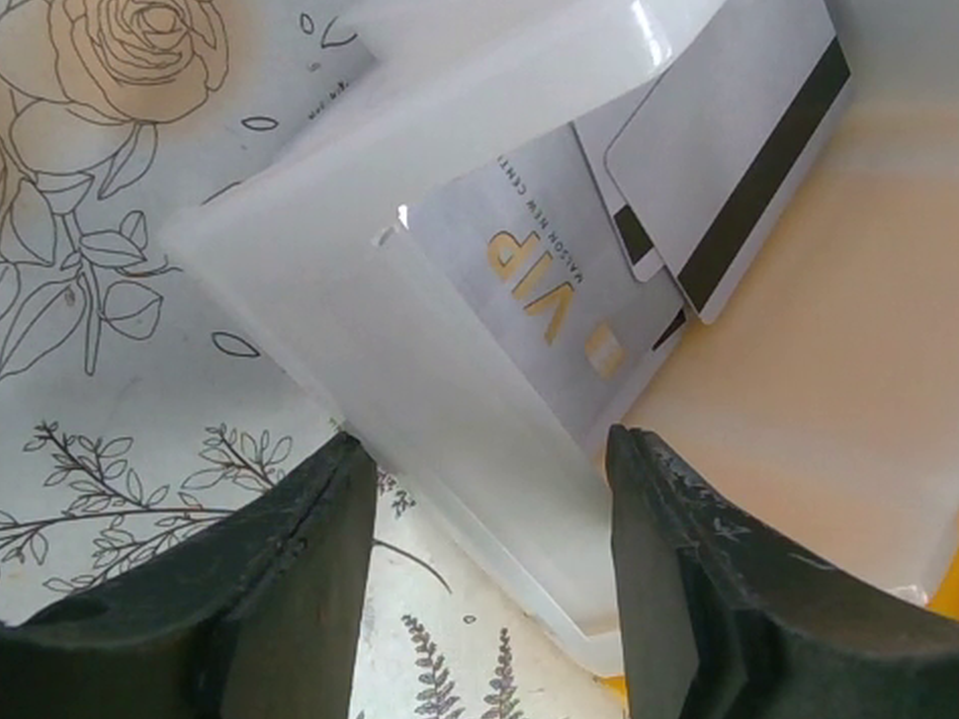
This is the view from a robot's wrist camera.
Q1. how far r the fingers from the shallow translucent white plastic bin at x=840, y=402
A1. It measures 3.0 inches.

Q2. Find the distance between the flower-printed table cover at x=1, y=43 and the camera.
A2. The depth is 4.7 inches.

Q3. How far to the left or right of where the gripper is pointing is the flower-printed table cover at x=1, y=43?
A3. Roughly 2.7 inches left for the flower-printed table cover at x=1, y=43.

